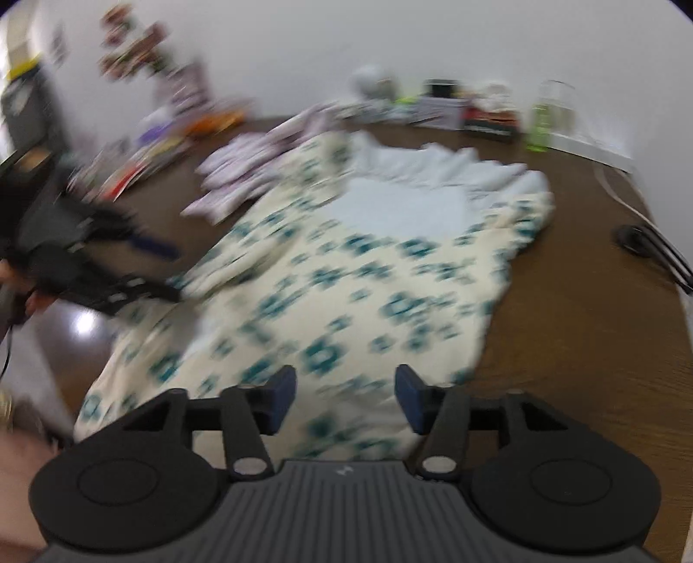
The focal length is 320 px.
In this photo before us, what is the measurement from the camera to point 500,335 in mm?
225

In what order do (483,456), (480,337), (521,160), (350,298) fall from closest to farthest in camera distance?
(483,456) → (480,337) → (350,298) → (521,160)

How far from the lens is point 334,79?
65.4cm

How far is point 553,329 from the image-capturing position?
220 mm

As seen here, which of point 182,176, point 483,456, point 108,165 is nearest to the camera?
point 483,456

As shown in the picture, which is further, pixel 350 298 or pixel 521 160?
pixel 521 160

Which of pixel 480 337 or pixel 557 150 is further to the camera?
pixel 557 150

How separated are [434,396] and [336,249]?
0.225 m

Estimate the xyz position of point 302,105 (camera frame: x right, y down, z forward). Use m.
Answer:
(-0.122, -0.505, 0.752)

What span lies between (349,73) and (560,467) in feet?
2.631

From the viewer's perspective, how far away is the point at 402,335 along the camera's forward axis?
0.734ft

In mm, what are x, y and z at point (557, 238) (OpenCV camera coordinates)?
(231, -61, 297)

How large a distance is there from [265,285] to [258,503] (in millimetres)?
244

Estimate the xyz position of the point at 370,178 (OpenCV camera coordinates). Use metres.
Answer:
(0.029, -0.153, 0.404)

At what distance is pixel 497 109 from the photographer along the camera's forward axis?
0.469 meters

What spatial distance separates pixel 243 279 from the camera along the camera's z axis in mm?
286

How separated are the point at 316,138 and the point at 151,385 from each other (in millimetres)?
351

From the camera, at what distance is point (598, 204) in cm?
34.3

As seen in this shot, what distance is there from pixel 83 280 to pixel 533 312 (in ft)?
1.155

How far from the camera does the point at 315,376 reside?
8.20 inches

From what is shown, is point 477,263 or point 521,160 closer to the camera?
point 477,263

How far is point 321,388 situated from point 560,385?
170mm

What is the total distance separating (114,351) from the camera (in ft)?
0.799
